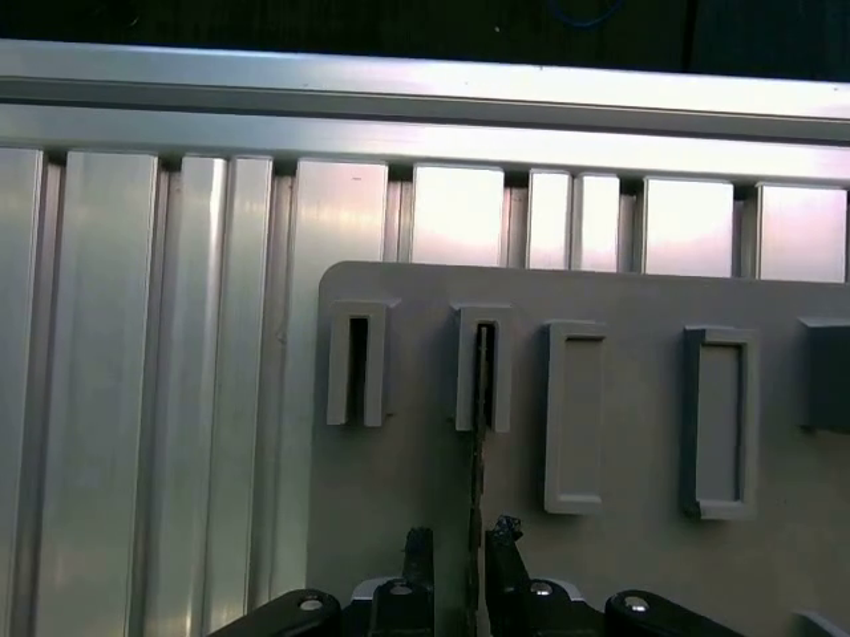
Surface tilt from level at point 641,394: 0°
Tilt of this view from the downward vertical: 2°
